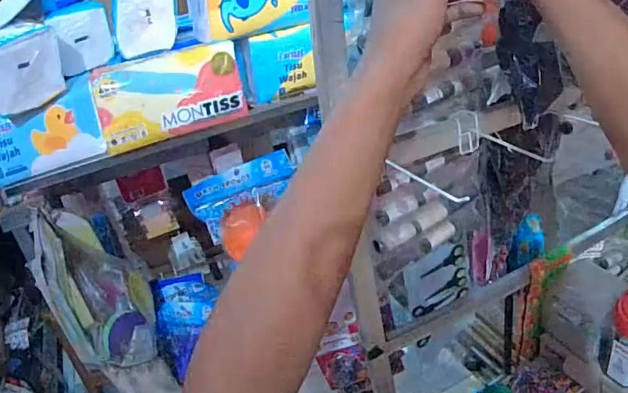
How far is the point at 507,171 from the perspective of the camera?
2.000 feet

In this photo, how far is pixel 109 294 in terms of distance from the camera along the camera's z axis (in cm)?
72.8

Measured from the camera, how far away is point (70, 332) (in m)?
0.71

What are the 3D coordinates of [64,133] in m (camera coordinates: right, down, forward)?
(-0.318, -0.061, 0.568)

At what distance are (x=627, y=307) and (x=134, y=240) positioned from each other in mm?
932

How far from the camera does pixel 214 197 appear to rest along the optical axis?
735mm

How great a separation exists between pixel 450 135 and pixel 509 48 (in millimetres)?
122

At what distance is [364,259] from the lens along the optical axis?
0.55m

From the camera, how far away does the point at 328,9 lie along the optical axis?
422 millimetres

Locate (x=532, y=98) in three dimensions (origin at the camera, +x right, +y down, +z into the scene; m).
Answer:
(0.245, -0.108, 0.517)

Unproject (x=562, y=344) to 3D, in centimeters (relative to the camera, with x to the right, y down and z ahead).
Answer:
(39.9, 26.8, 74.7)

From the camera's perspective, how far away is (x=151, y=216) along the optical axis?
955 mm

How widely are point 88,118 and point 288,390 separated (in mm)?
427

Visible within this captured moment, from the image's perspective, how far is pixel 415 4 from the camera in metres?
0.30

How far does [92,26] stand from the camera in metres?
0.60

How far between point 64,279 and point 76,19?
0.36m
